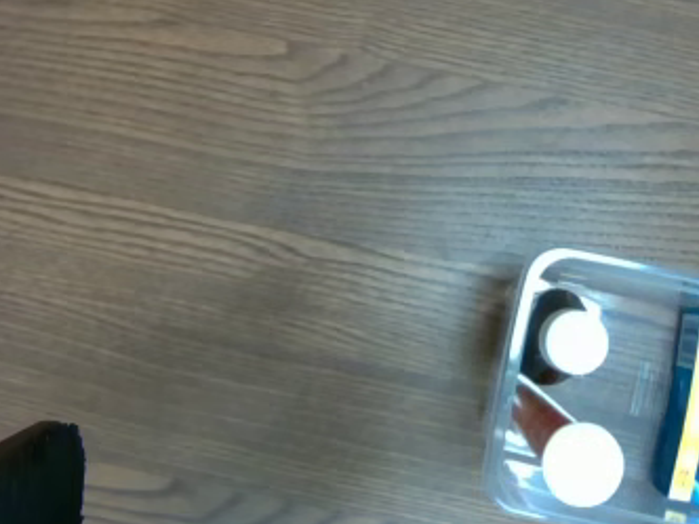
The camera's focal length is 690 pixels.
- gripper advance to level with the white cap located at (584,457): 143 millimetres
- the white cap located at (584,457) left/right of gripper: right
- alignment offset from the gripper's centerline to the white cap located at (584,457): 74 millimetres to the right, then 143 millimetres down
